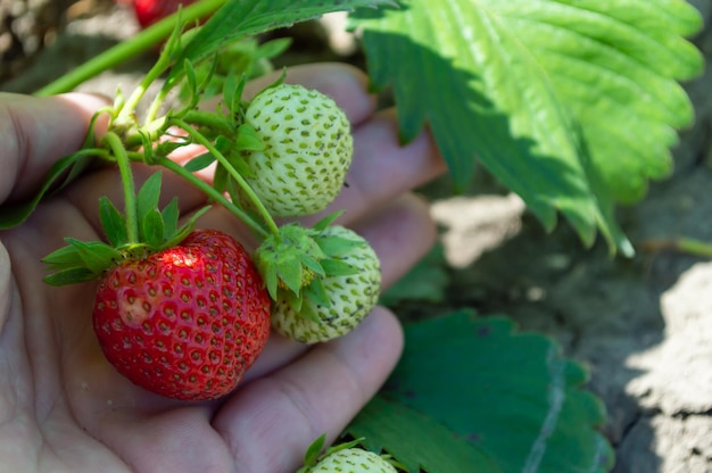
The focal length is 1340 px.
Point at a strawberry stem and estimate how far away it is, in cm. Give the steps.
Pixel: (231, 172)
Endpoints: (178, 118), (279, 234)
Span in the image = √((279 - 178)² + (234 - 118)²) = 154 px
Physical span ≈ 2.9 cm
Distance = focal length · physical span / span in the image = 1340 · 2.9 / 154 = 25.2 cm
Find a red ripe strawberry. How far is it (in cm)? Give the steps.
Pixel: (184, 316)
Endpoints: (102, 343), (266, 291)
Span in the image = √((266 - 102)² + (343 - 291)²) = 172 px
Physical span ≈ 3.2 cm
Distance = focal length · physical span / span in the image = 1340 · 3.2 / 172 = 24.9 cm
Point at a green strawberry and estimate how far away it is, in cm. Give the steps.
Pixel: (297, 150)
Endpoints: (295, 215), (298, 85)
Span in the image = √((298 - 295)² + (215 - 85)²) = 130 px
Physical span ≈ 2.5 cm
Distance = focal length · physical span / span in the image = 1340 · 2.5 / 130 = 25.8 cm
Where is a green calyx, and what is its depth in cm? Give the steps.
Pixel: (121, 238)
Endpoints: (44, 278), (208, 207)
Span in the image = √((208 - 44)² + (278 - 207)²) = 179 px
Physical span ≈ 3.3 cm
Distance = focal length · physical span / span in the image = 1340 · 3.3 / 179 = 24.7 cm
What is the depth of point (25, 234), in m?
0.281
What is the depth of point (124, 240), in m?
0.250
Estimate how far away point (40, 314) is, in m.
0.272
